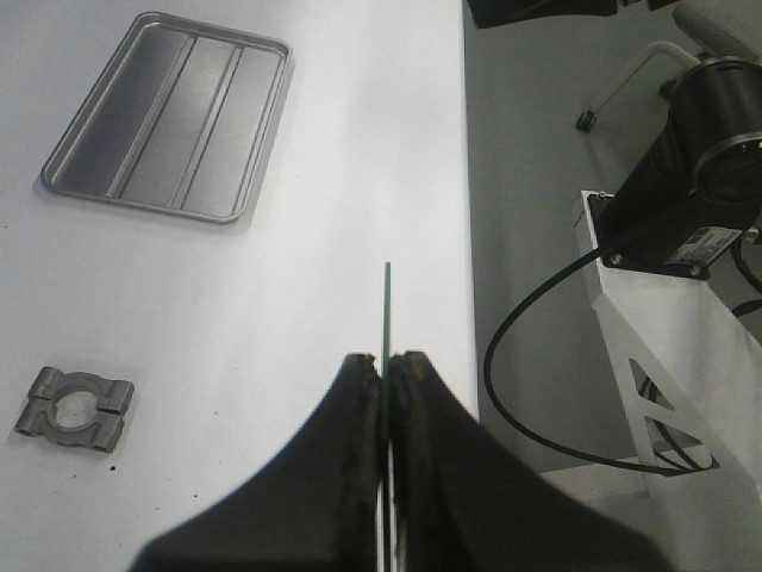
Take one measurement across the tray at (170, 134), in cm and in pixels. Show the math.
Real size ~ 15.1 cm
Edge pixels: (87, 97), (271, 141)
Size in pixels = sqrt((271 - 87)**2 + (141 - 97)**2) = 189 px
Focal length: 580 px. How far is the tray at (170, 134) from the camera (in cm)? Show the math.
Depth = focal length * real size / size in pixels = 580 * 15.1 / 189 = 46.3 cm
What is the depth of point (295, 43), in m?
0.60
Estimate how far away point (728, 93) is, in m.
0.39
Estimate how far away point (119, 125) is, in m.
0.48
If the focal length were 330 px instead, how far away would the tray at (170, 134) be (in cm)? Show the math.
Depth = focal length * real size / size in pixels = 330 * 15.1 / 189 = 26.4 cm
